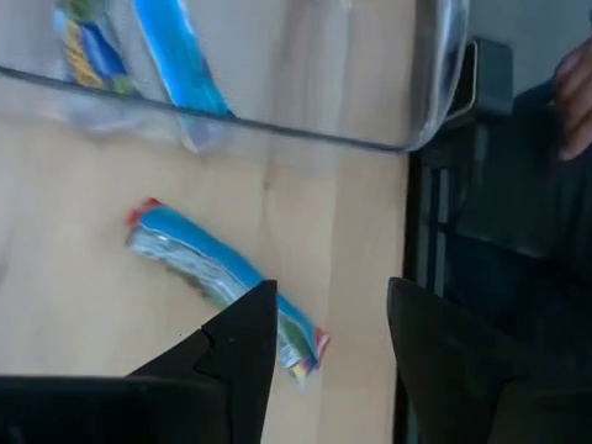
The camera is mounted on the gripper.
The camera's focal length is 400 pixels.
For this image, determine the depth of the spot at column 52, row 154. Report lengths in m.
0.219 m

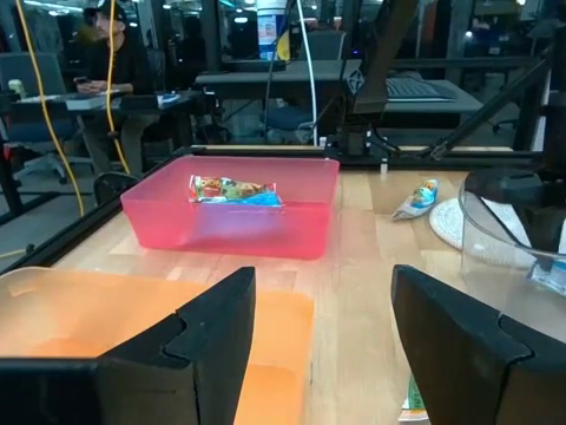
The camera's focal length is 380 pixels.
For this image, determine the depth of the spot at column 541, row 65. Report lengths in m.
0.642 m

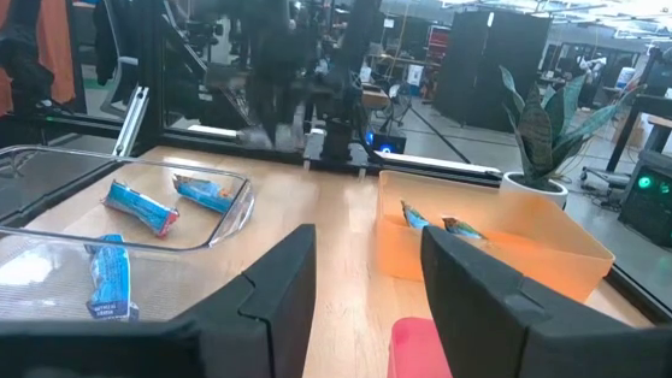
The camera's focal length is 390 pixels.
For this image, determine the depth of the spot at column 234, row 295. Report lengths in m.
0.068 m

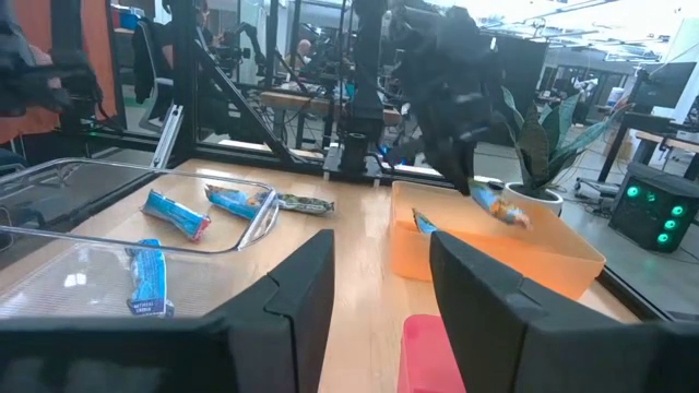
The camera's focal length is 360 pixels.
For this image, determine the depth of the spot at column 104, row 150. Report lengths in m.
0.748 m

